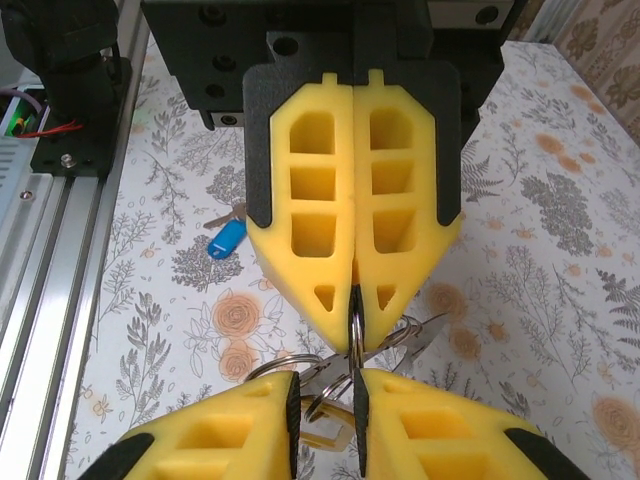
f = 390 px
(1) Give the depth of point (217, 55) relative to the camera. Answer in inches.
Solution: 4.3 inches
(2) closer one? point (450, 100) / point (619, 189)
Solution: point (450, 100)
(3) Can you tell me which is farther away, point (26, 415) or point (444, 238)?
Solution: point (26, 415)
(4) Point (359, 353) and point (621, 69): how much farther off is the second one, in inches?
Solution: 21.7 inches
